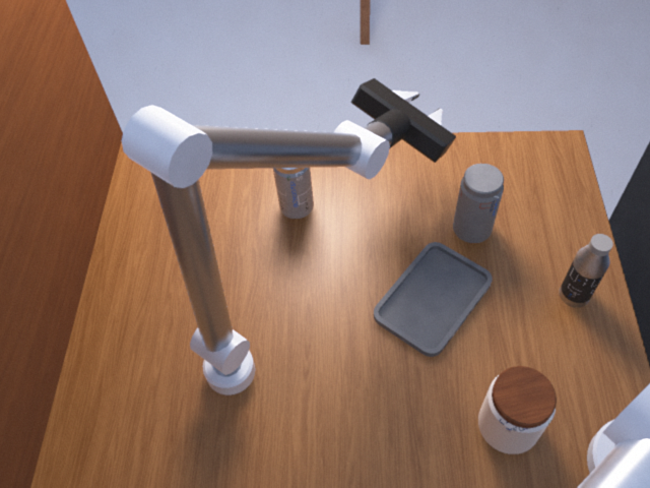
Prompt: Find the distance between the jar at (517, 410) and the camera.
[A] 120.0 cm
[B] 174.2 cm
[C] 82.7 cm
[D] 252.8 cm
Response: [C] 82.7 cm

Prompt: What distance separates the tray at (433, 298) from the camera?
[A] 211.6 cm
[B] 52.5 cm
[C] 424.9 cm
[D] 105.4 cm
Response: [D] 105.4 cm

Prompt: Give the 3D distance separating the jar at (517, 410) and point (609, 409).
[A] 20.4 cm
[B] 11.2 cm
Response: [A] 20.4 cm

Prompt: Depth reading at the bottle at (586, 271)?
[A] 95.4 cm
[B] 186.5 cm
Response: [A] 95.4 cm

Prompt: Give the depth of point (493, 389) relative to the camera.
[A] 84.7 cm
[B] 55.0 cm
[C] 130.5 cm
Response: [A] 84.7 cm

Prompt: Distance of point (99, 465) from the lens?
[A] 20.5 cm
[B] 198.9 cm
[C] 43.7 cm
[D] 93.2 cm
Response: [D] 93.2 cm

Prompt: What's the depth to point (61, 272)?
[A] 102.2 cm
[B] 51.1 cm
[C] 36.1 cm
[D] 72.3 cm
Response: [A] 102.2 cm

